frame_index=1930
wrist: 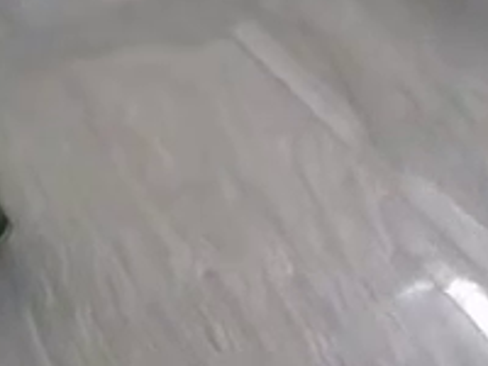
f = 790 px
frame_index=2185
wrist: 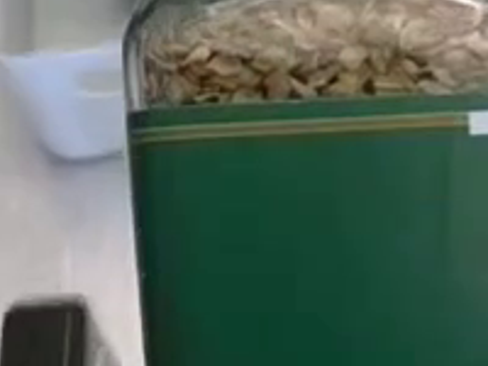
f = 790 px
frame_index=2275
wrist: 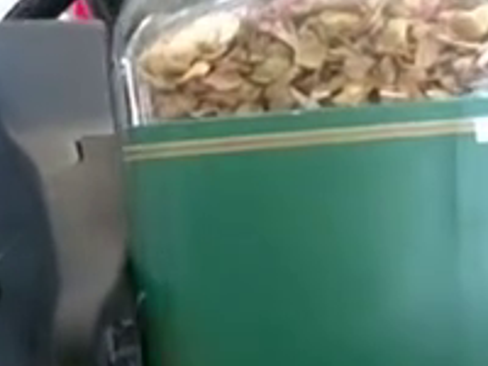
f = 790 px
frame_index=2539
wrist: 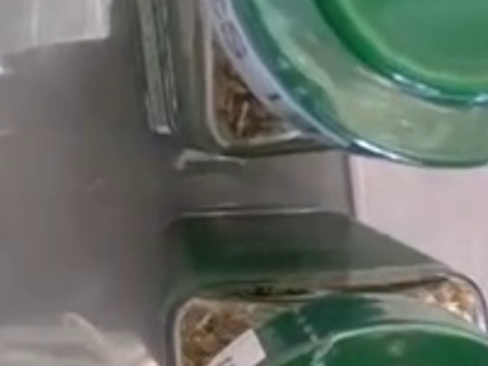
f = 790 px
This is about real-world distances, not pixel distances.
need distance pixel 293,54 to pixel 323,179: My estimate is 12.0 cm.
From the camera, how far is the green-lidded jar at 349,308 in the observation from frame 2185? About 6.9 cm.
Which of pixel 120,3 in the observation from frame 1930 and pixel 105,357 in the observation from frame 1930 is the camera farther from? Pixel 120,3 in the observation from frame 1930, I'd say.
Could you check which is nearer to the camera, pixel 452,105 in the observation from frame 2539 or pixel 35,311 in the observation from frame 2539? Pixel 452,105 in the observation from frame 2539, I think.
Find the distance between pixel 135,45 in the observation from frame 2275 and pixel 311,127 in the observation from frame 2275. Estimated: 2.3 cm.
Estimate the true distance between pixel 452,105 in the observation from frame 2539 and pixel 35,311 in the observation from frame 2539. I'd say 12.8 cm.
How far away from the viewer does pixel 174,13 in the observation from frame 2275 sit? About 7.8 cm from the camera.
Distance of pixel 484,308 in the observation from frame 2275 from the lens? 6.9 cm from the camera.
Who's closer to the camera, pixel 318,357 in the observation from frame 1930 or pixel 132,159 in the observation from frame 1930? Pixel 318,357 in the observation from frame 1930, by the look of it.
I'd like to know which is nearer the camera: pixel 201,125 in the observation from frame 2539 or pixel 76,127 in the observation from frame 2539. That would be pixel 201,125 in the observation from frame 2539.
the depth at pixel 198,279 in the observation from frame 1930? 28.2 cm from the camera.
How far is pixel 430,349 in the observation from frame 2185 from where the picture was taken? About 6.9 cm.
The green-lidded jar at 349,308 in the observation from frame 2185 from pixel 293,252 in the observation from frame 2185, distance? They're about 0.7 cm apart.
